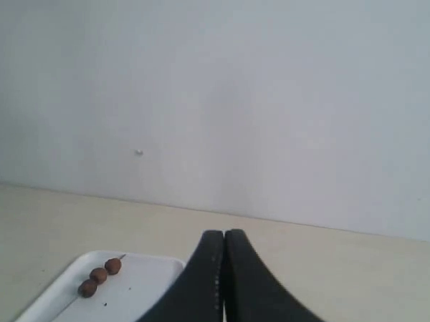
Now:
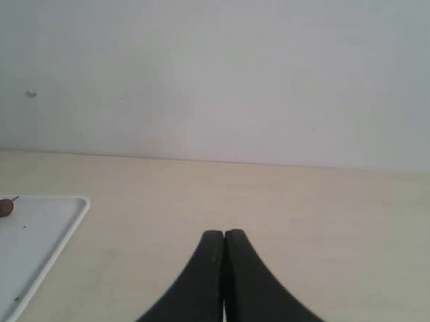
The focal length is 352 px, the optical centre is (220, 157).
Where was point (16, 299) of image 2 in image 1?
out of view
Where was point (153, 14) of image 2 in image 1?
[251, 85]
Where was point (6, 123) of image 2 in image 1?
[116, 175]
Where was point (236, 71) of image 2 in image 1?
[332, 138]
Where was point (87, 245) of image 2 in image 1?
hidden
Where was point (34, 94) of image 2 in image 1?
[141, 152]
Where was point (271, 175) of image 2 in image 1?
[368, 247]
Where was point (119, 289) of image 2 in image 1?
out of view
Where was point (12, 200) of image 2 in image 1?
[120, 259]
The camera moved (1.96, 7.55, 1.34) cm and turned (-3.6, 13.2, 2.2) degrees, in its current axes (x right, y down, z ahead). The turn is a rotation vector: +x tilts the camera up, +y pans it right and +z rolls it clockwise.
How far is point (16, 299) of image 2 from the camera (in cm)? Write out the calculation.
In image 1: out of view, so can't triangulate
Estimated depth ≈ 36.8 cm
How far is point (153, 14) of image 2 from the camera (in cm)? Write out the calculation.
In image 1: (251, 85)
Lens distortion: small
Without the rotation = (251, 85) rotated by (3.6, -13.2, -2.2) degrees = (166, 61)
Disparity in y = 61 - 14 = 47 px
Pixels from centre = 61 - 157 = -96 px
Depth = (focal length · move down - pixels from centre · move ahead) / disparity = (352 · 7.55 - (-96) · 1.34) / 47 = (2657.6 - (-128.64)) / 47 = 2786.24 / 47 = 59.3 cm
